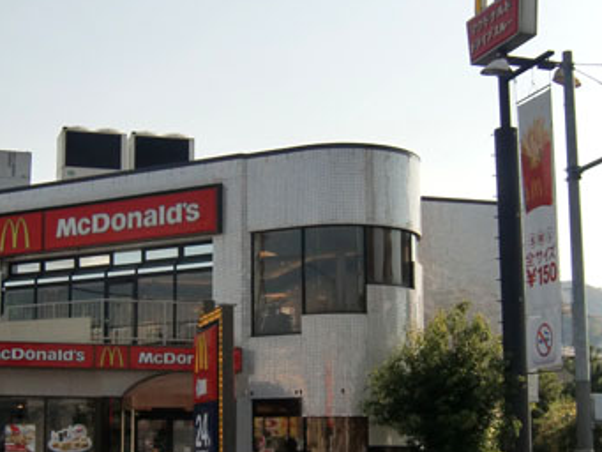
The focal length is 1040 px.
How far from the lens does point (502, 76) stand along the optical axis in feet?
75.7

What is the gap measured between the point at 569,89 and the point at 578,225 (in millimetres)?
2504

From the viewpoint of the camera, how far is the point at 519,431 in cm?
2140

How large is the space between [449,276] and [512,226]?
740 centimetres

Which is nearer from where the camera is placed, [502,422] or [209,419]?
[209,419]

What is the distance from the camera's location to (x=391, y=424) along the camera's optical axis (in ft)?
73.4

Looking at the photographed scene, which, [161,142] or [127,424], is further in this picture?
[161,142]

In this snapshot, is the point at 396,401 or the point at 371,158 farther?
the point at 371,158

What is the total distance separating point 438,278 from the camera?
98.0 ft

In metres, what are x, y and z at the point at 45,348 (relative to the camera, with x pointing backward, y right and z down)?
(-23.43, -5.88, 2.81)

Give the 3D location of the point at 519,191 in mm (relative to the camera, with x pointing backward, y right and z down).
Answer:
(-22946, 4707, -728)

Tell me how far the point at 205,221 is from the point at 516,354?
9.13 metres

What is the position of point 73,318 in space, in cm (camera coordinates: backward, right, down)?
(-2554, -568, 230)

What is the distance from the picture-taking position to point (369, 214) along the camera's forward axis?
2603 centimetres

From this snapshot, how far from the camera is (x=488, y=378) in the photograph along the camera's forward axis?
2142cm

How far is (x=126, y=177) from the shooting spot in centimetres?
2871

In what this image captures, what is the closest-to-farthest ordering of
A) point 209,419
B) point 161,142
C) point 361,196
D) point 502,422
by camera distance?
1. point 209,419
2. point 502,422
3. point 361,196
4. point 161,142

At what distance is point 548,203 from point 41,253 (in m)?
15.1

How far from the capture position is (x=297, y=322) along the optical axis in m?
25.7

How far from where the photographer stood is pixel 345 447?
25.2m

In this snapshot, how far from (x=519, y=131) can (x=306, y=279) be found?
6.77 meters

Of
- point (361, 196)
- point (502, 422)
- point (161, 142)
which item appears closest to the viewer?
point (502, 422)

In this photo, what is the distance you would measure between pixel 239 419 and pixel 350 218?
5680mm
